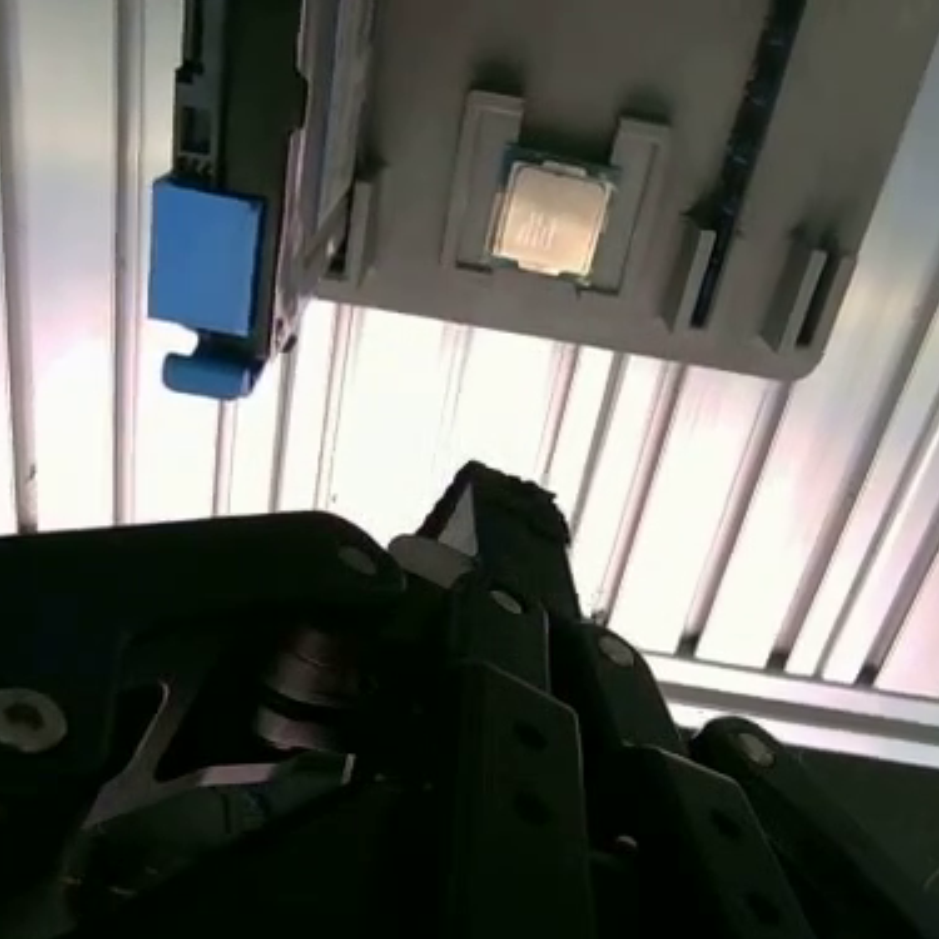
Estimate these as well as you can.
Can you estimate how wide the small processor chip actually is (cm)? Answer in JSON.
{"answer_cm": 3.4}
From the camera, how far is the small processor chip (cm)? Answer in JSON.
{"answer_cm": 31.5}
